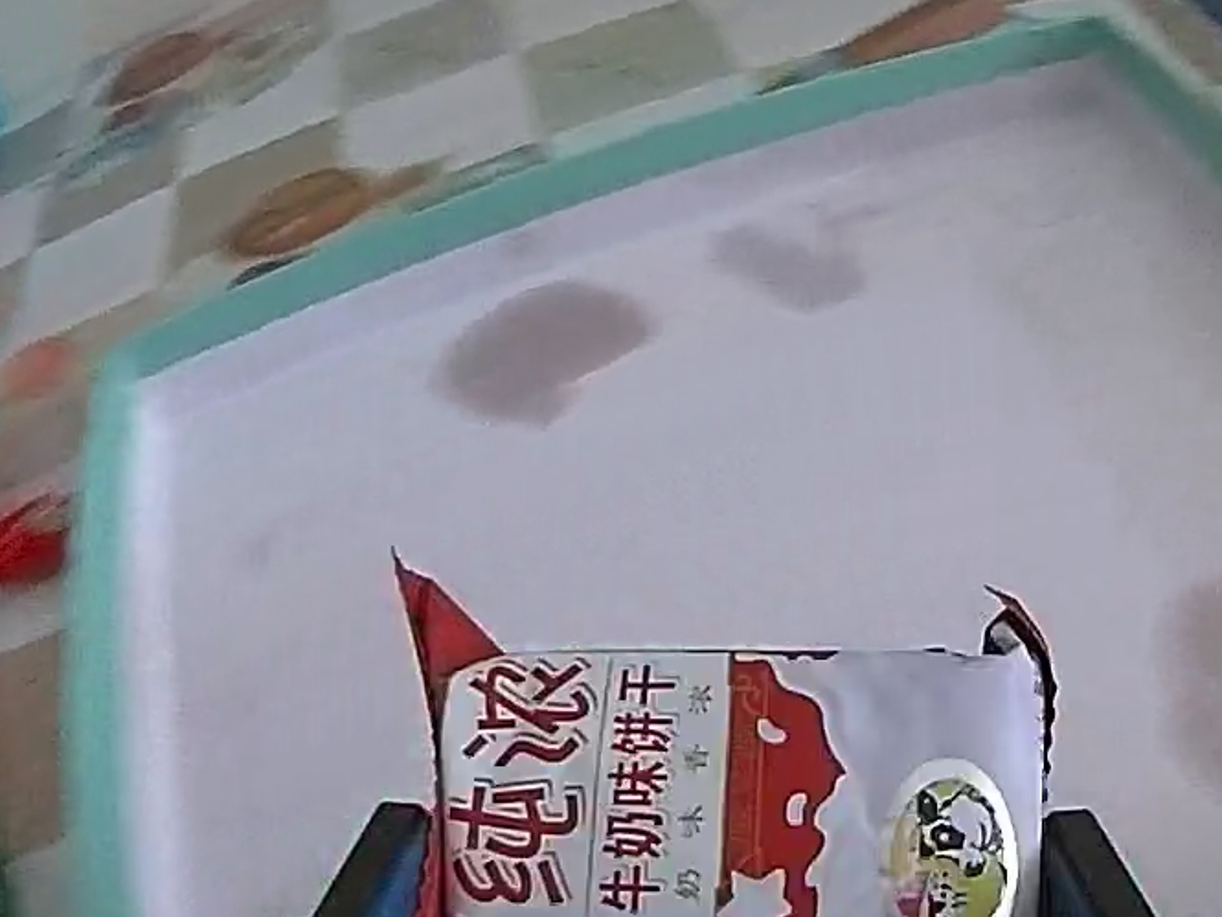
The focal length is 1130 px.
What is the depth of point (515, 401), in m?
0.274
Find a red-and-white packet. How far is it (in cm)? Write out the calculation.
Location: (666, 835)
Opposite edges: (435, 807), (1039, 842)
Span in pixels = sqrt((1039 - 435)^2 + (842 - 807)^2) = 605 px
Physical span ≈ 6.3 cm
Depth = focal length * physical span / span in pixels = 1130 * 6.3 / 605 = 11.8 cm
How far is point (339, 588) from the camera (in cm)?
25.2
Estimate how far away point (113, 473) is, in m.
0.260
